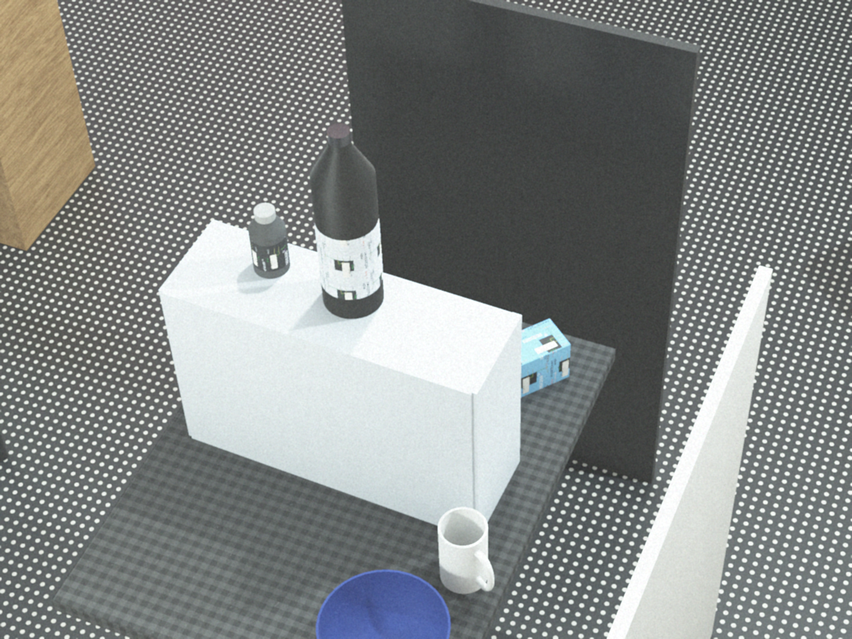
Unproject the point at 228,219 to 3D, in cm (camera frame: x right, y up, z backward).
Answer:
(-47.4, 24.1, -411.5)

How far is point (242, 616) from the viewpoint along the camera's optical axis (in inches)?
97.55

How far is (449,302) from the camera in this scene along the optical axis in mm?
2435

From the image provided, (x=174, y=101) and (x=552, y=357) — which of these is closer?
(x=552, y=357)

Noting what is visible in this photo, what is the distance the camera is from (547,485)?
2.621 m

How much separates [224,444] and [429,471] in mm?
375

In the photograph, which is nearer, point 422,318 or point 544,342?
point 422,318

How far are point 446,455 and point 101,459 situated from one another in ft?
4.550

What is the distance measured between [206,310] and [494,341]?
41.6cm

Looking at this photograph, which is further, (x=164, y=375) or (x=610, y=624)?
(x=164, y=375)

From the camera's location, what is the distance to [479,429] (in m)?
2.382

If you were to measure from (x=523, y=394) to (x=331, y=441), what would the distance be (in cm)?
36.1

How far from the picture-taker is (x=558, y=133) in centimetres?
295.8

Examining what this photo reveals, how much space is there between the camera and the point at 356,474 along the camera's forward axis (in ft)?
8.452

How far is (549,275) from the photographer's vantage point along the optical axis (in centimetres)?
321.8

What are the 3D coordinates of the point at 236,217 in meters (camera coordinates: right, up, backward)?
(-0.454, 0.244, -4.118)

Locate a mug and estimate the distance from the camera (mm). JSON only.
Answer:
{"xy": [464, 551], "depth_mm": 2415}

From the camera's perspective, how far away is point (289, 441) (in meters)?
2.593
